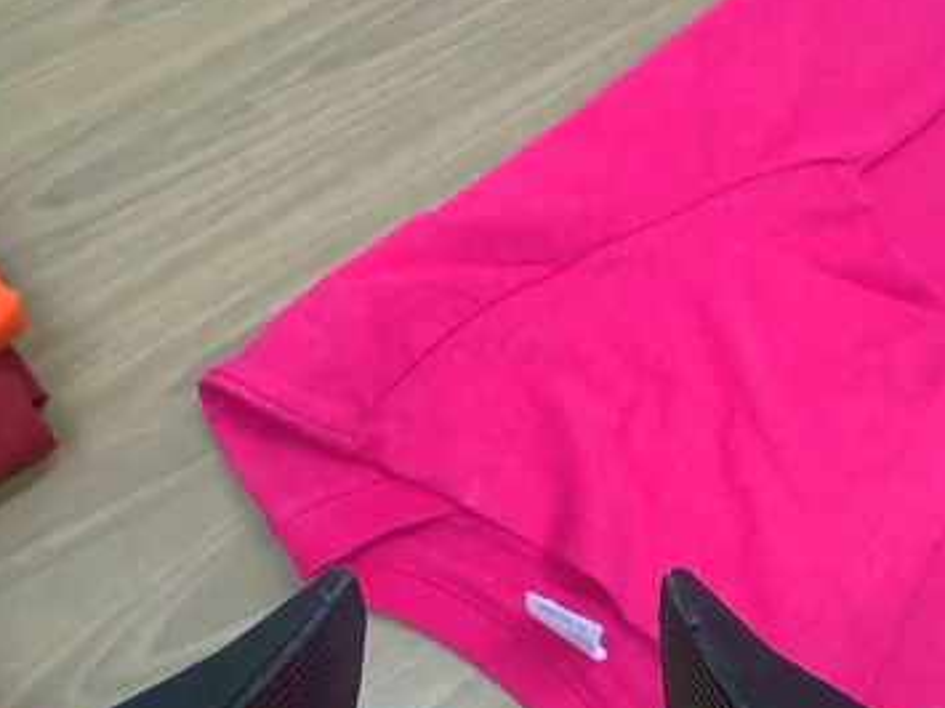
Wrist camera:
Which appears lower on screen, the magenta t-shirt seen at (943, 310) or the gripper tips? The gripper tips
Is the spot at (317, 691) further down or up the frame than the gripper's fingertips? Down
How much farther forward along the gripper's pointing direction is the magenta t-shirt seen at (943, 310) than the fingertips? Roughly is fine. Around 20 centimeters
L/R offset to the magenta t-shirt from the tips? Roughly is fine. 15 centimeters to the right
